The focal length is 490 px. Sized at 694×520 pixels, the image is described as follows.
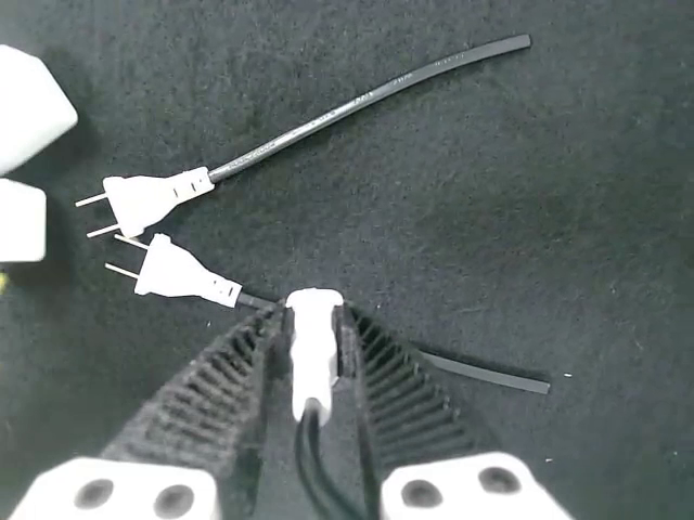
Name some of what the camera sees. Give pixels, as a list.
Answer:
- long black cord [370,98]

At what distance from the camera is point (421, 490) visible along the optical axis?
76mm

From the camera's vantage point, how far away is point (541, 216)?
0.187 m

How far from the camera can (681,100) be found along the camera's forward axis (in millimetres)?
178

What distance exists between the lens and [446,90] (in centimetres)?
18.2

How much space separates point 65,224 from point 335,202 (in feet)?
0.360

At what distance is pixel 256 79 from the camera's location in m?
0.186

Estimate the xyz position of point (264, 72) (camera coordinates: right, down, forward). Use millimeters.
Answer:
(-29, -68, 185)

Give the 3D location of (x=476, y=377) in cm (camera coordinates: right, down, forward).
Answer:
(5.5, 5.0, 19.9)

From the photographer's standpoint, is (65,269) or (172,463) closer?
(172,463)

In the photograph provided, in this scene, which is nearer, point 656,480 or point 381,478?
point 381,478

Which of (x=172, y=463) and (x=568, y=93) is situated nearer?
(x=172, y=463)

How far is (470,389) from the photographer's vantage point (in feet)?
0.660

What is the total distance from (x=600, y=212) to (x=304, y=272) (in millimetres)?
115

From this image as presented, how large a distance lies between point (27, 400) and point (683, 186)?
27.9cm

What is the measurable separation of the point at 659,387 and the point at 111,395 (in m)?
0.226

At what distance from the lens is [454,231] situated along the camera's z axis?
0.625 feet

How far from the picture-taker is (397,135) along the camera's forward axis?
0.186m
